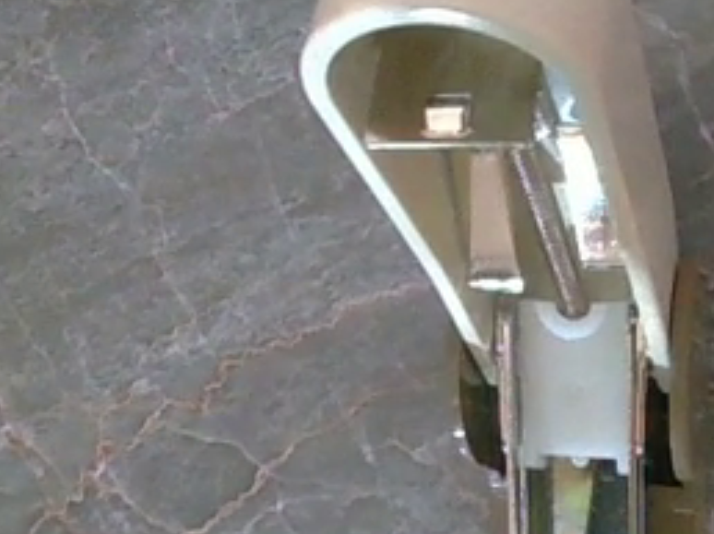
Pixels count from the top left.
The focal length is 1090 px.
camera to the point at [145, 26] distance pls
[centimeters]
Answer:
16.3 centimeters.
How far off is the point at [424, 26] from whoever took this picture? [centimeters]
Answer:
8.0 centimeters.
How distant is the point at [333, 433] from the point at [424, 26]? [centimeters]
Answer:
8.5 centimeters.
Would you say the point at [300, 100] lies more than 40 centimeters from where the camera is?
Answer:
No.
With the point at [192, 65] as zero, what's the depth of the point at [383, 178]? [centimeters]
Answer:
-7.0 centimeters.
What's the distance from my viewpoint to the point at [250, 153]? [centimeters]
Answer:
15.7 centimeters.
